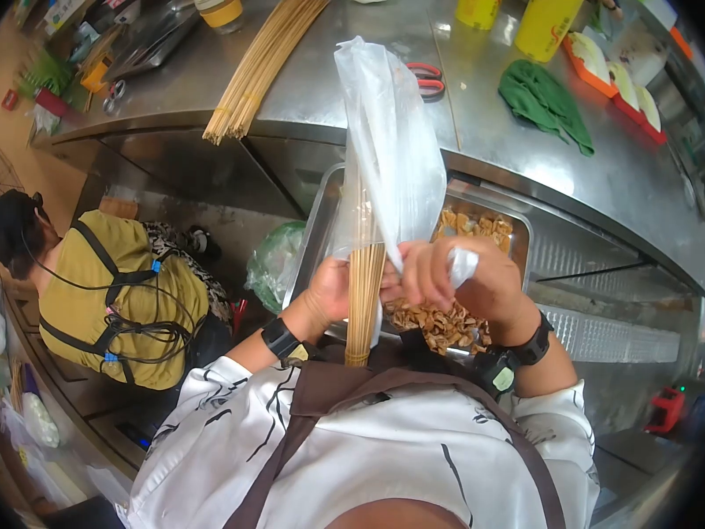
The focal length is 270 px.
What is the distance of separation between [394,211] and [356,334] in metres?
0.15

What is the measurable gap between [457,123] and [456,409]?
0.34m

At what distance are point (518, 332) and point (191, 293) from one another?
0.68 metres

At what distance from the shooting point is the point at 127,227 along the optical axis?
0.50 meters

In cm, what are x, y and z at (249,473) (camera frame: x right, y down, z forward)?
(-6.6, 14.1, 13.2)

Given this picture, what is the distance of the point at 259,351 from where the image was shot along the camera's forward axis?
12.71 inches

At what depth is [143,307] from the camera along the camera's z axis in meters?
0.46

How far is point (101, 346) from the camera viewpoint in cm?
37.3

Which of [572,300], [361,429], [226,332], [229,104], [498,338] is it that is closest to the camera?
[361,429]

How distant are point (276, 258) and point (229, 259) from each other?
51.8cm

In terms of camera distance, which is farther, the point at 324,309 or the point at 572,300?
the point at 572,300

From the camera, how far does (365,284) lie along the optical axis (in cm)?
29.7

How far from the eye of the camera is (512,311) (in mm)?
200

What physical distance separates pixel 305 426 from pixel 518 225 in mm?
467

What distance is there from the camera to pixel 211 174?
1.05m

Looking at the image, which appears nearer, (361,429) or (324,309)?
(361,429)

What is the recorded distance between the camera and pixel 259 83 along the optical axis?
322 mm

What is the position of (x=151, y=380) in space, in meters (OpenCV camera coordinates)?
(-0.498, 0.298, 0.497)

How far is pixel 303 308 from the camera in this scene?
1.116ft

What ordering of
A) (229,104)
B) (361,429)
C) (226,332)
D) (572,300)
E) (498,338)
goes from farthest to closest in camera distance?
1. (572,300)
2. (226,332)
3. (229,104)
4. (498,338)
5. (361,429)

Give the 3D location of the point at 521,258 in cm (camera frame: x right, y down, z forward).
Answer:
(30.1, -0.8, 41.5)

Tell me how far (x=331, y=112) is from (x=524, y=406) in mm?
462
